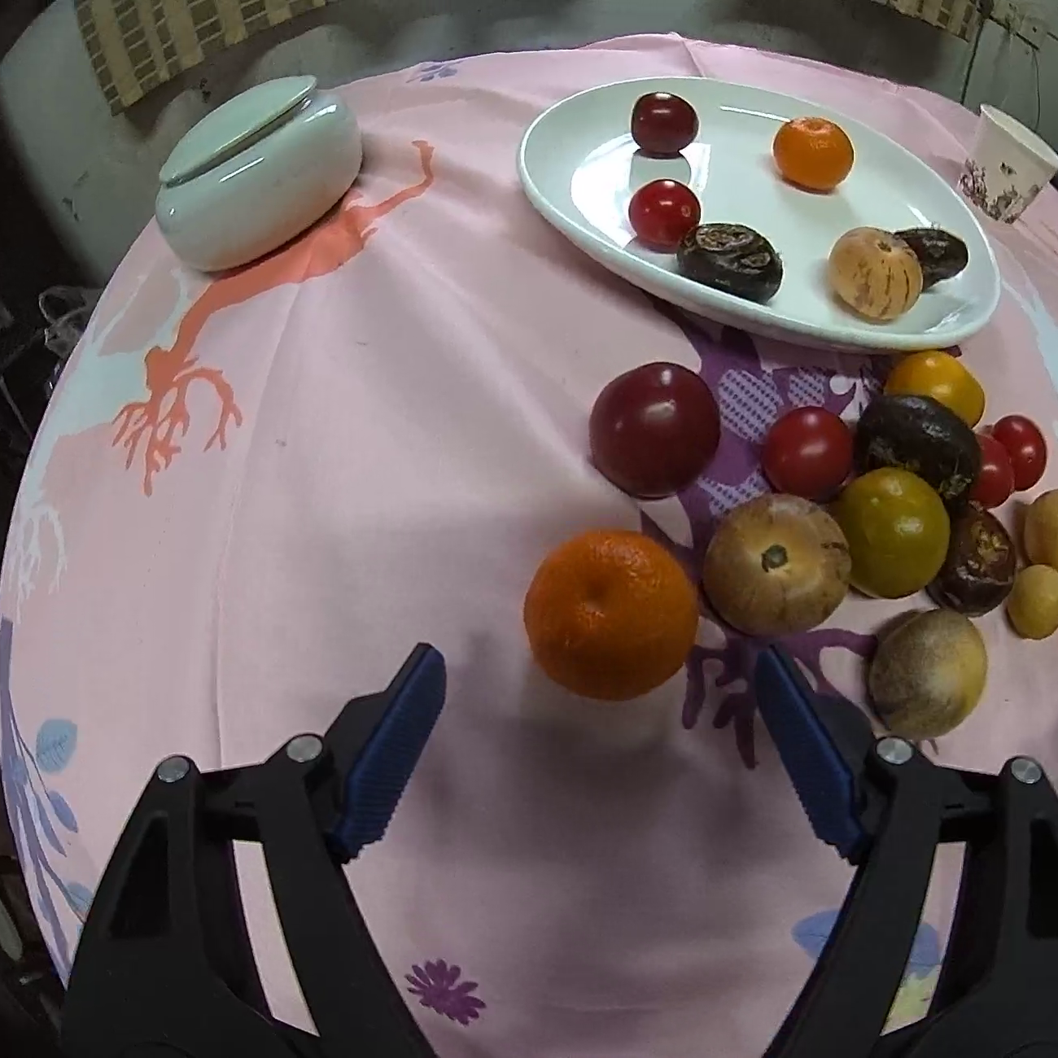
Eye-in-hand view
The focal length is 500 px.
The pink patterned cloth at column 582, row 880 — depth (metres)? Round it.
0.12 metres
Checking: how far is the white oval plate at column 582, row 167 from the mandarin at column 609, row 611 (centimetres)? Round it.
23 centimetres
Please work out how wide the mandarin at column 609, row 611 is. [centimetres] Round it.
4 centimetres
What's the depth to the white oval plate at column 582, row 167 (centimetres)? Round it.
22 centimetres
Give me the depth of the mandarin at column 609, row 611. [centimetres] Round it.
12 centimetres
